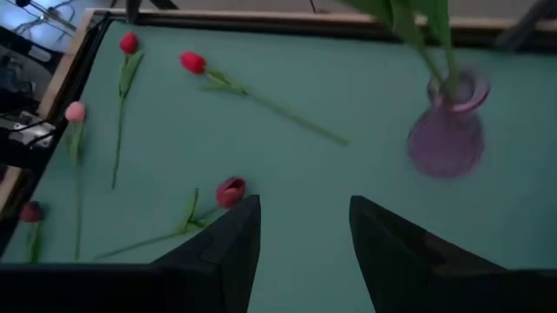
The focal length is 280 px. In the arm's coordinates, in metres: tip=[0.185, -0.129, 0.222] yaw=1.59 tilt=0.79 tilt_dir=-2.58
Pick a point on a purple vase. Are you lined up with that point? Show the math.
Purple vase: at (446, 137)
Going straight down, the gripper lands at: (389, 230)
Gap right in the picture ≈ 0.062 m
Gap up in the picture ≈ 0.076 m
Picture right, in the arm's axes = (cos(yaw), sin(yaw)) = (cos(1.59), sin(1.59)) = (-0.019, 1.000)
Picture up, in the arm's axes = (-sin(yaw), cos(yaw)) = (-1.000, -0.019)
Move = gap right × picture right + gap up × picture up = 0.062 × (-0.019, 1.000) + 0.076 × (-1.000, -0.019) = (-0.077, 0.061) m
Target = tip + move = (0.185, -0.129) + (-0.077, 0.061) = (0.108, -0.068) m
Distance to move = √((-0.077)² + 0.061²) = 0.098 m
Lined up (within 0.02 m)? 0.098 ≥ 0.02, so no
